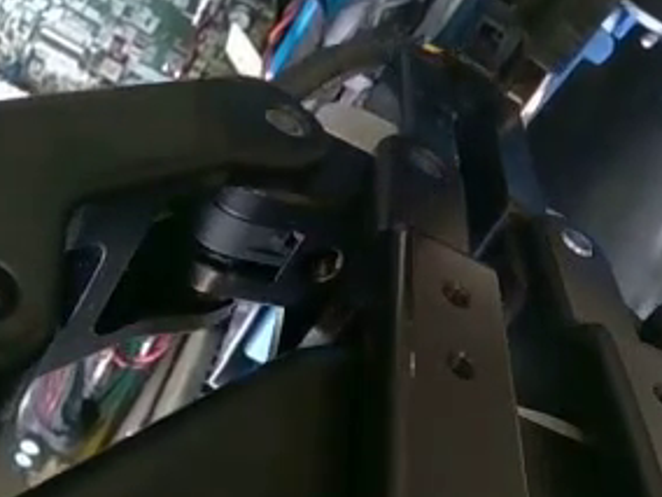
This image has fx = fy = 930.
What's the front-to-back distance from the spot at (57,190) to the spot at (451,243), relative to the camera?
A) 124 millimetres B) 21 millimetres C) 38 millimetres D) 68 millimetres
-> B
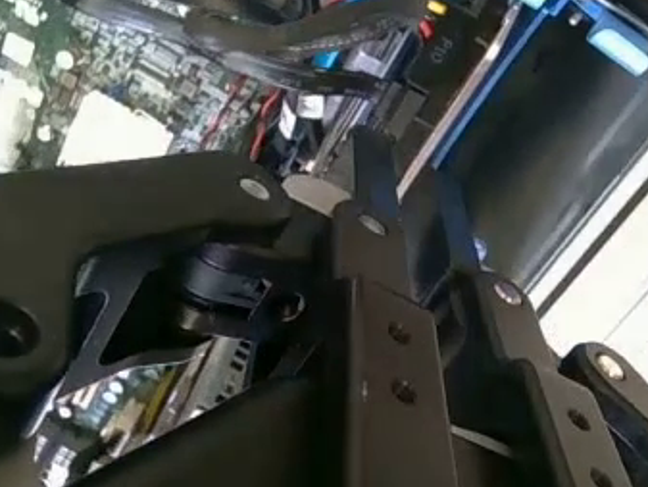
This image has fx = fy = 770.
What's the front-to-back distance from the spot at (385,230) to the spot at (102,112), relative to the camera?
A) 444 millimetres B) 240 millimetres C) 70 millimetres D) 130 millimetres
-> B
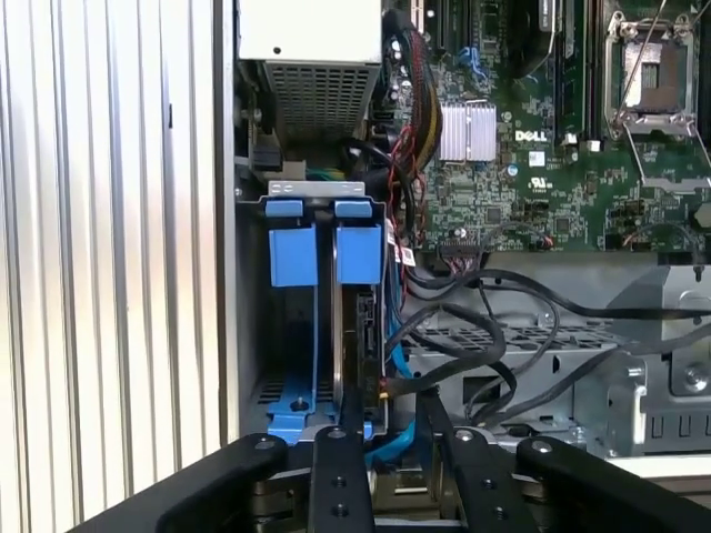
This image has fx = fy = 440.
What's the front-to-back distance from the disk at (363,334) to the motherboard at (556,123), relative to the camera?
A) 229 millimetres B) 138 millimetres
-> B
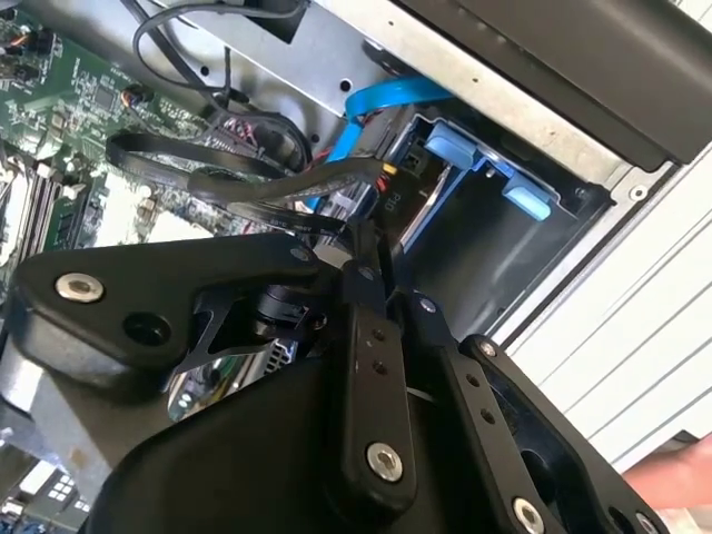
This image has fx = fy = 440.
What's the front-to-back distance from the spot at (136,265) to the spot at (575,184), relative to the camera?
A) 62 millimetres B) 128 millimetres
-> A
